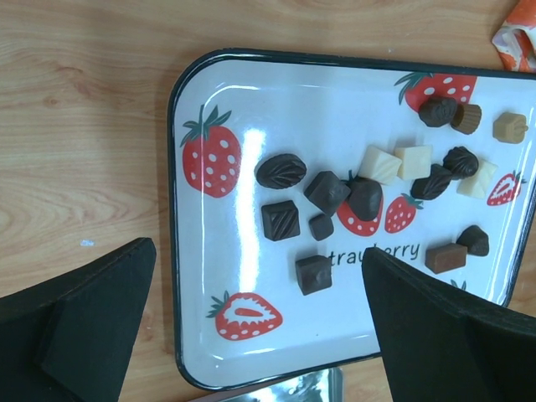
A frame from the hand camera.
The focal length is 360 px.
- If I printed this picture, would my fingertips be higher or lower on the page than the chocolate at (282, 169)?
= lower
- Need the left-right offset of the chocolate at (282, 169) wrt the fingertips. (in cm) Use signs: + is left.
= -1.6
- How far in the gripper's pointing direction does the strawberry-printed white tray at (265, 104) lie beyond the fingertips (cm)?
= 13.6
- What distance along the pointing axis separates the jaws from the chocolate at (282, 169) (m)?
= 0.106
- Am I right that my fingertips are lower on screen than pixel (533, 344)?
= no
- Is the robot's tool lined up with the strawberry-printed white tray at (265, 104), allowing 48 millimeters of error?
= yes
